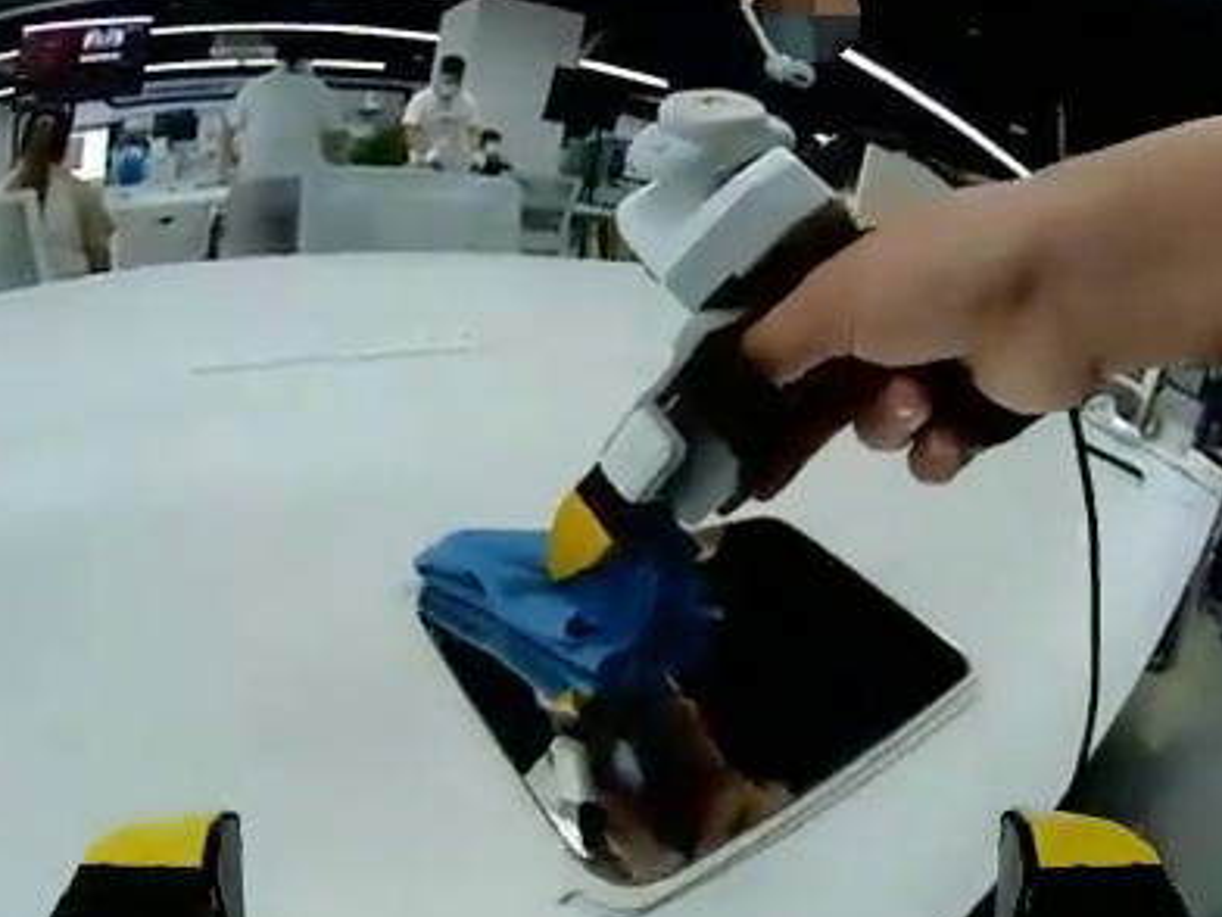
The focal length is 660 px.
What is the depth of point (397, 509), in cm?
36.4
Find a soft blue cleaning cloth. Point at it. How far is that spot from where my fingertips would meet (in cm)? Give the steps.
Where the fingertips would meet: at (599, 804), depth: about 12.4 cm
Soft blue cleaning cloth: at (621, 625), depth: about 25.6 cm
Ahead = object depth - fingertip depth = 25.6 - 12.4 = 13.2 cm
Right of the fingertips: about 0.6 cm
Down from the fingertips: about -2.1 cm
Total distance = sqrt(ahead^2 + right^2 + down^2) = sqrt(13.2^2 + 0.6^2 + (-2.1)^2) = 13.4 cm
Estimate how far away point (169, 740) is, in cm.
20.0
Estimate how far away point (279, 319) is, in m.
0.688
